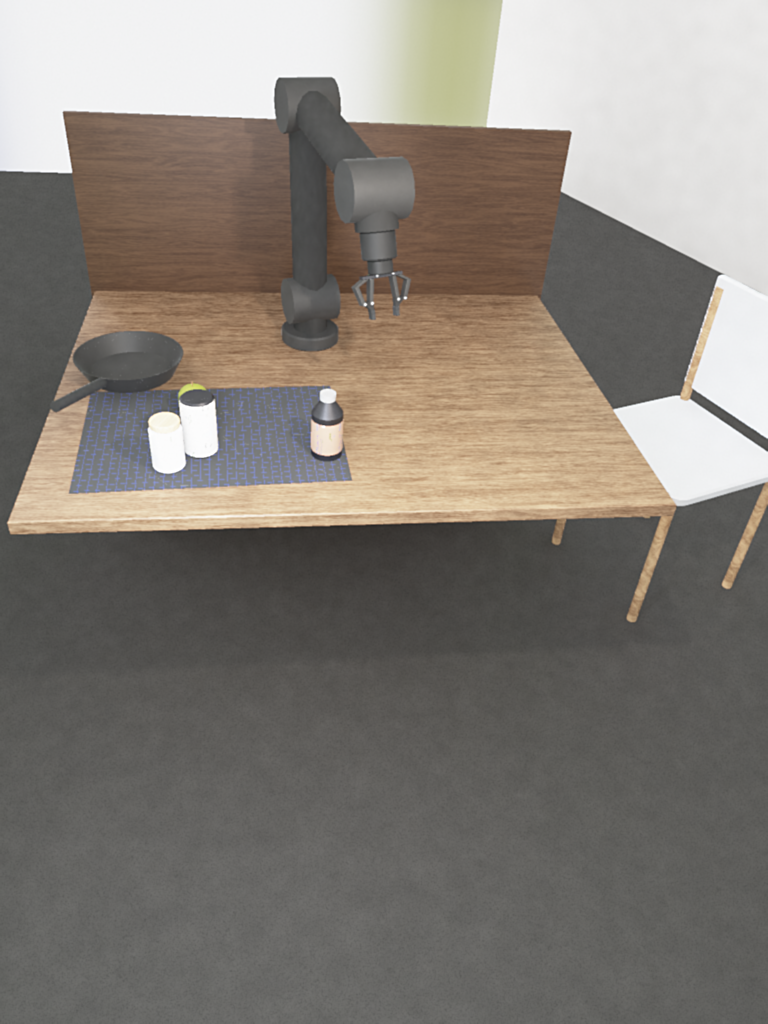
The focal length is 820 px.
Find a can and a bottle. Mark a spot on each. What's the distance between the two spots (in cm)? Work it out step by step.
Can: at (198, 423), depth ≈ 156.0 cm
Bottle: at (327, 428), depth ≈ 158.3 cm
Difference across the image ≈ 24.4 cm
Depth difference = 158.3 - 156.0 = 2.3 cm
Total distance = √(difference across the image² + depth difference²) = √(24.4² + 2.3²) = 24.5 cm
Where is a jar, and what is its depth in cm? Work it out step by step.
Position in the image: (166, 442)
Edges: (163, 413), (170, 472)
Size in pixels = √((170 - 163)² + (472 - 413)²) = 59 px
Physical size ≈ 11.1 cm
Depth = focal length · physical size / size in pixels = 820 · 11.1 / 59 = 154.3 cm
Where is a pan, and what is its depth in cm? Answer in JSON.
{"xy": [123, 364], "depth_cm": 188.4}
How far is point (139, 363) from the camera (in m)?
1.892
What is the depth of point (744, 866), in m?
1.807
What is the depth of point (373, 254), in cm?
151.0
